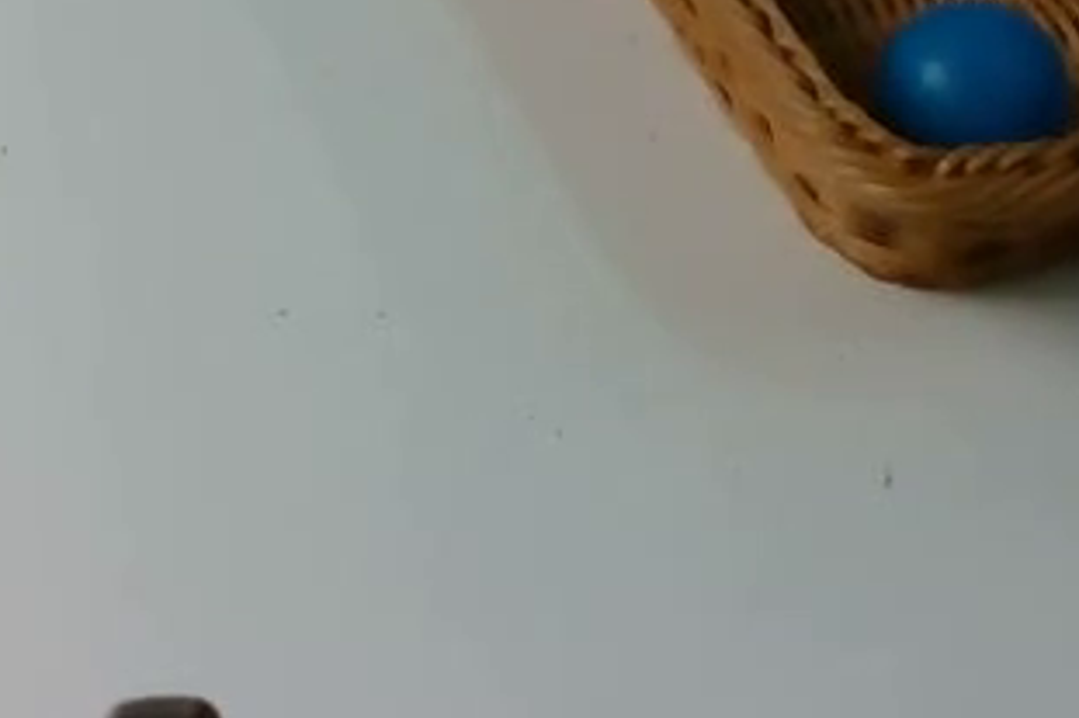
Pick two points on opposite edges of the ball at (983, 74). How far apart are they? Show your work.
Actual span ≈ 4.2 cm
Endpoints: (879, 74), (1066, 74)
Span in the image = 1066 - 879 = 187 px
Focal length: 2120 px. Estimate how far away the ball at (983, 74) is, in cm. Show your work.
Distance = focal length · actual span / span in the image = 2120 · 4.2 / 187 = 47.6 cm
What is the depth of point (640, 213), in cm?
51.6
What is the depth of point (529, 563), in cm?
44.9
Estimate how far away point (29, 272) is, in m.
0.505
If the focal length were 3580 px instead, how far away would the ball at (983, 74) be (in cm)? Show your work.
Distance = focal length · actual span / span in the image = 3580 · 4.2 / 187 = 80.4 cm
